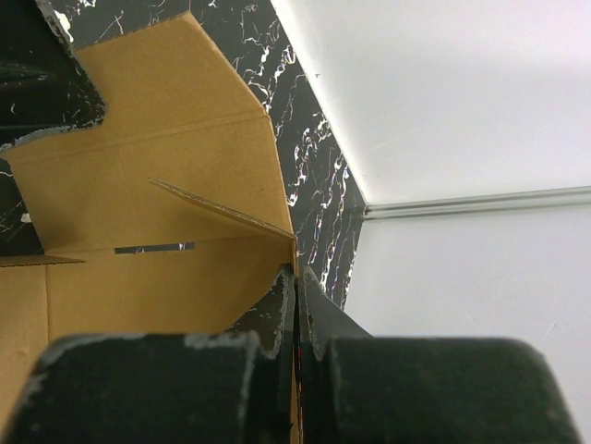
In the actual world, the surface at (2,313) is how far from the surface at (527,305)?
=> 69.6 cm
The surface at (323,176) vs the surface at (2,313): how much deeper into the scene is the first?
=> 41.6 cm
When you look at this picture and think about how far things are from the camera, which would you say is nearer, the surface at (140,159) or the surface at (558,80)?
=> the surface at (140,159)
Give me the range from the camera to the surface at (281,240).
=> 18.2 cm
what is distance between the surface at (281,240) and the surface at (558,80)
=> 57.4 cm
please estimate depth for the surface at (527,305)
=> 60.9 cm
